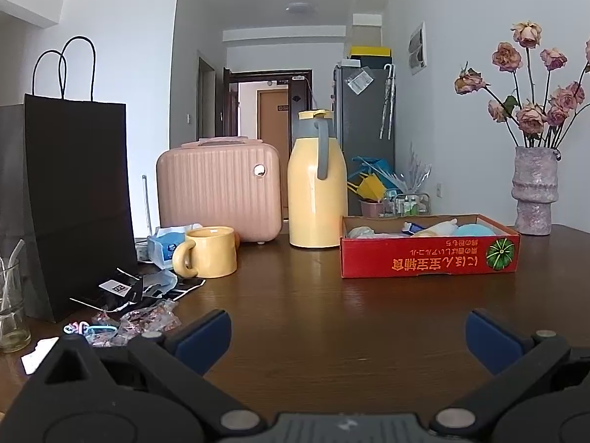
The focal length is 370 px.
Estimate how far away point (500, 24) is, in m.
1.362
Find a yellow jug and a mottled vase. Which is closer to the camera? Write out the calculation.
Yellow jug: pixel (310, 197), depth ≈ 81.4 cm
Mottled vase: pixel (534, 192), depth ≈ 90.1 cm
Depths: 81.4 < 90.1
Closer: yellow jug
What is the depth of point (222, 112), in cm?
438.5
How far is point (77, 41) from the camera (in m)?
2.444
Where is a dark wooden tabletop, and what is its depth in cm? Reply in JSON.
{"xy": [352, 311], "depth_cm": 50.0}
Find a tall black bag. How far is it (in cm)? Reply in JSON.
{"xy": [72, 197], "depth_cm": 44.9}
